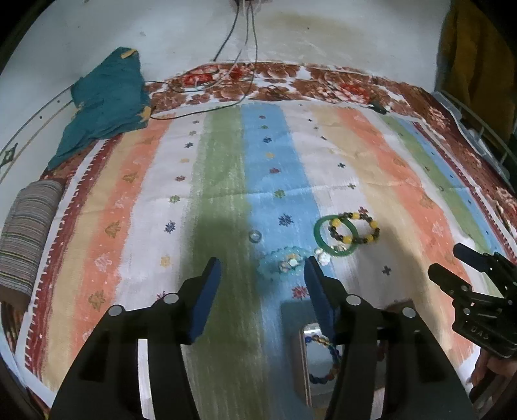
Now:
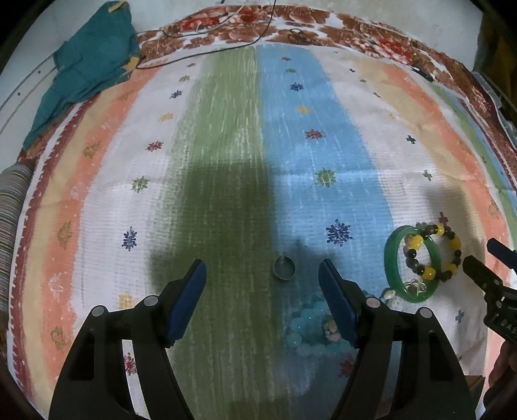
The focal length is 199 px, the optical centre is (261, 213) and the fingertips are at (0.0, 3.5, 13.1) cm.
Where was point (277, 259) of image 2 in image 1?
[252, 232]
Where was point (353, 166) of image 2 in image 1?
[296, 186]
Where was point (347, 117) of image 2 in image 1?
[297, 156]
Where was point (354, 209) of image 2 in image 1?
[294, 208]
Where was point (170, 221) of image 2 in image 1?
[194, 217]
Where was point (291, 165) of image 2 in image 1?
[260, 188]
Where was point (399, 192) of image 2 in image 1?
[326, 197]
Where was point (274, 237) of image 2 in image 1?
[250, 223]
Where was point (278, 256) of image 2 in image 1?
[252, 231]
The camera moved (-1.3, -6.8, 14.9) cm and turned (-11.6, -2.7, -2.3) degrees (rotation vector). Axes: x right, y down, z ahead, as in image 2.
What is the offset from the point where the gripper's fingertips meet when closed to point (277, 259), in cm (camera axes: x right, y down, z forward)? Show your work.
Same point in image 1: (252, 232)
Lens distortion: small
Without the rotation = (252, 232) rotated by (11.6, 2.7, 2.3) degrees = (261, 191)
Parallax in y = 191 - 259 = -68 px
Pixels from centre = 191 - 213 = -22 px
Depth = (focal length · move down - pixels from centre · move ahead) / parallax = (199 · (-6.8) - (-22) · 14.9) / (-68) = (-1353.2 - (-327.8)) / (-68) = -1025.4 / (-68) = 15.1 cm
Right of the camera = (x - centre x) · depth / focal length = (277 - 261) · 15.1 / 199 = 1.2 cm
Down from the camera = (y - centre y) · depth / focal length = (259 - 213) · 15.1 / 199 = 3.5 cm
Offset = (right, down, depth) - fingertips = (1.2, 3.5, 15.1) - (0.0, 3.5, 13.1) = (1.2, 0.0, 2.0) cm
Between the fingers? no
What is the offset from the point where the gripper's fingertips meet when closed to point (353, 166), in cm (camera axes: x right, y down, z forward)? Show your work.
Same point in image 1: (296, 186)
Lens distortion: too large to triangulate
Depth by eye ≈ 18.8 cm
Right of the camera ≈ 9.5 cm
Down from the camera ≈ -4.9 cm
Offset = (right, down, depth) - fingertips = (9.5, -4.9, 18.8) - (0.0, 3.5, 13.1) = (9.5, -8.4, 5.7) cm
Between the fingers? no
